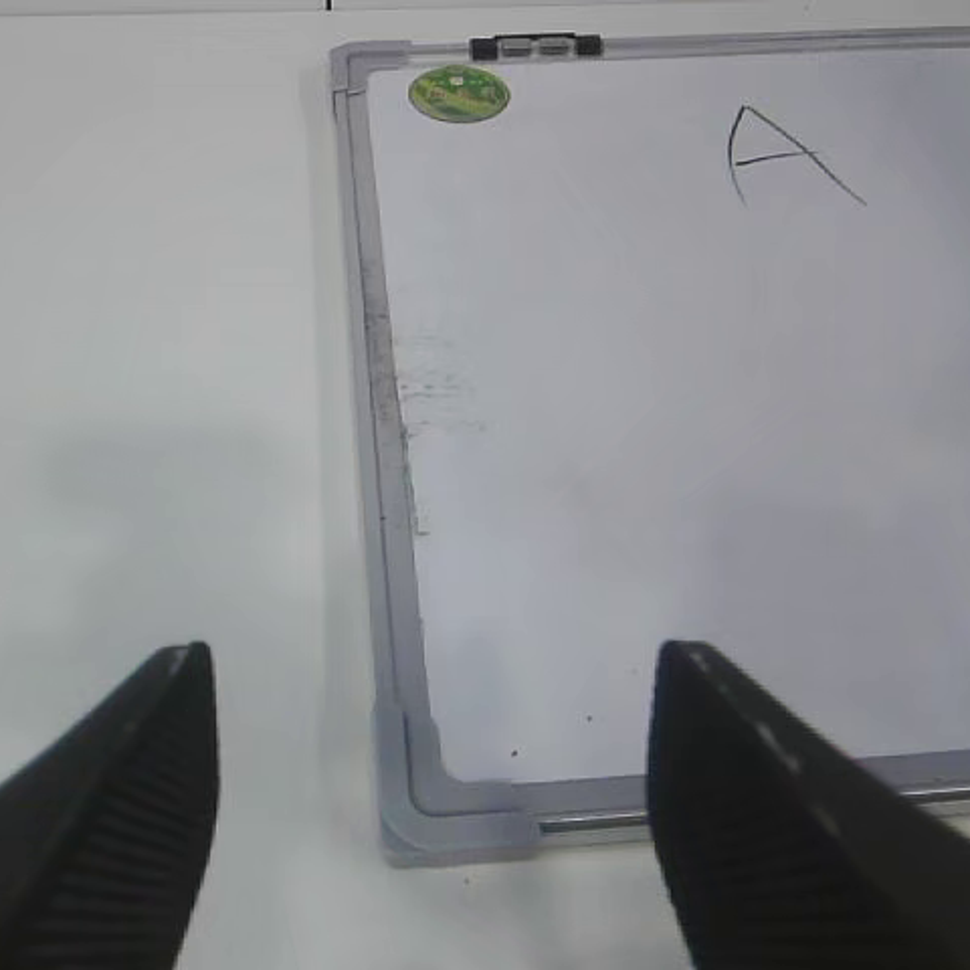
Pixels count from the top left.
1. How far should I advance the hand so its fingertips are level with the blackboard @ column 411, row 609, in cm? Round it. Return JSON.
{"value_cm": 20}
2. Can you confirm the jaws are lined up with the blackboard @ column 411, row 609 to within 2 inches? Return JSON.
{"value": false}
